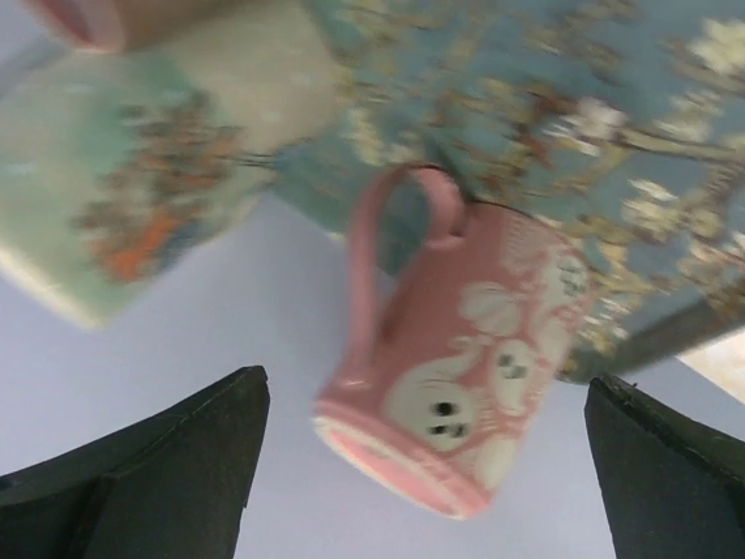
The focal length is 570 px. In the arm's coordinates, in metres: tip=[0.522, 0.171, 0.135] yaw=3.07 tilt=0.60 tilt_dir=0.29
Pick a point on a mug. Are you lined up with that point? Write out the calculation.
Mug: pixel (429, 399)
Where the gripper would land, going straight down: (593, 133)
Gap right in the image ≈ -0.007 m
Gap up in the image ≈ -0.059 m
Image right, in the arm's axes = (cos(yaw), sin(yaw)) = (cos(3.07), sin(3.07)) = (-0.997, 0.072)
Image up, in the arm's axes = (-sin(yaw), cos(yaw)) = (-0.072, -0.997)
Move = gap right · image right + gap up · image up = -0.007 · (-0.997, 0.072) + (-0.059) · (-0.072, -0.997) = (0.011, 0.058) m
Goal = tip + move = (0.522, 0.171) + (0.011, 0.058) = (0.533, 0.229) m
Length of the move = √(0.011² + 0.058²) = 0.059 m
Lined up (within 0.02 m)? 0.059 ≥ 0.02, so no
